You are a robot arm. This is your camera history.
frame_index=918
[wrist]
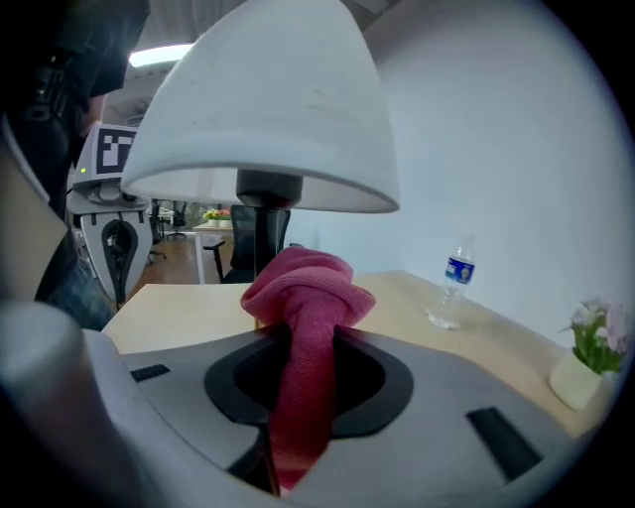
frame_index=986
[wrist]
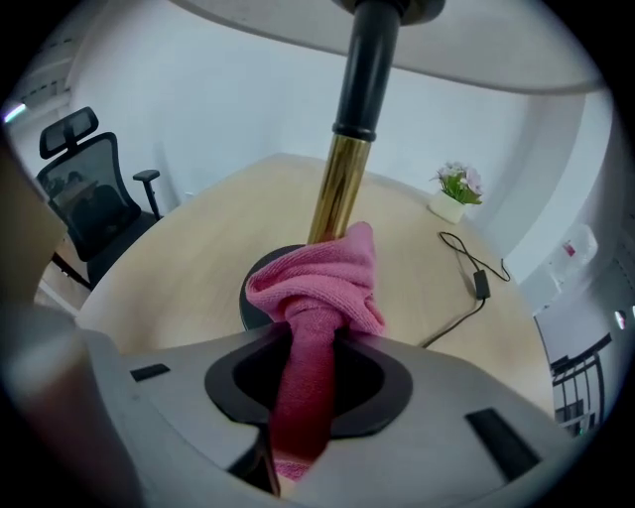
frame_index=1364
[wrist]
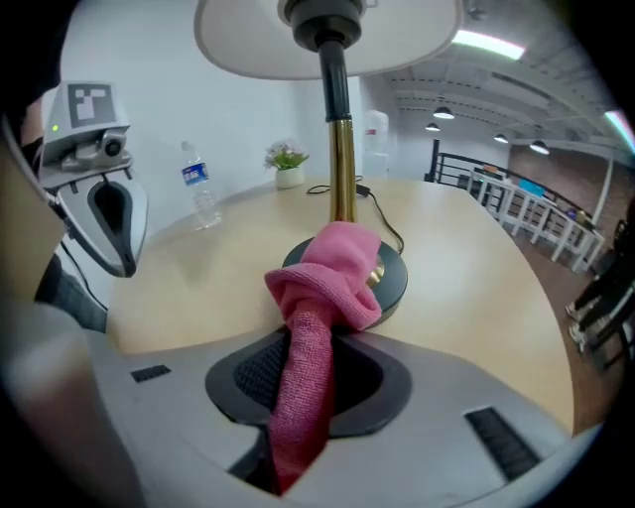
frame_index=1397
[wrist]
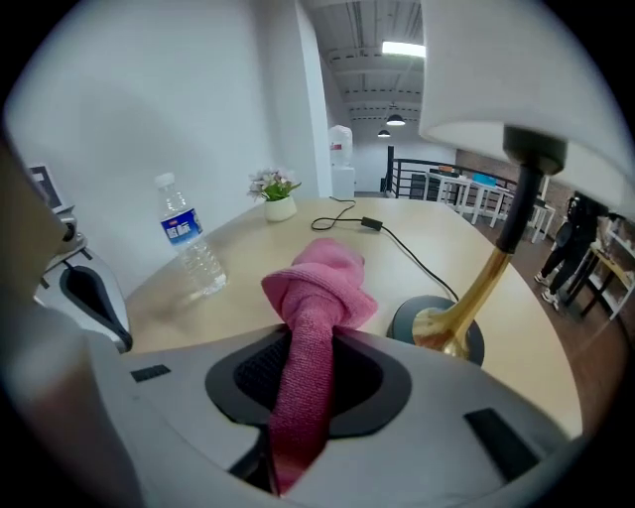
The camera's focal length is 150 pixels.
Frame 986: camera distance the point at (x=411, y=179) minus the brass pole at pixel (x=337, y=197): 0.549 metres
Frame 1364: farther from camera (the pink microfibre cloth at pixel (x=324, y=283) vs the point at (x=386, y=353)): the pink microfibre cloth at pixel (x=324, y=283)
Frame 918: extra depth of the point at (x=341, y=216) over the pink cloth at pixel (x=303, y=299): 1.104 metres
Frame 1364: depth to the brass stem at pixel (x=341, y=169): 0.098 metres
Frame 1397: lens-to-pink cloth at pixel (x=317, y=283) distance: 0.097 metres
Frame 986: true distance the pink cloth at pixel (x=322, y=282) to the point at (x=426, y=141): 0.831 metres
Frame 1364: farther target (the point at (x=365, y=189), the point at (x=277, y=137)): the point at (x=277, y=137)
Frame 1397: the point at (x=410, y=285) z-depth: 0.237 metres
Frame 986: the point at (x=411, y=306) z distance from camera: 0.171 metres
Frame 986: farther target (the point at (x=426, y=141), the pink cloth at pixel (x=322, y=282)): the point at (x=426, y=141)
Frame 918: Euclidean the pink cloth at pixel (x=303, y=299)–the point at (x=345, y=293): 0.029 metres
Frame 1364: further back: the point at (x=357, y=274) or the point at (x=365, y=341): the point at (x=357, y=274)
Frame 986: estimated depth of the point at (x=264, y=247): 0.207 metres
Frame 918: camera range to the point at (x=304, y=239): 1.914 metres
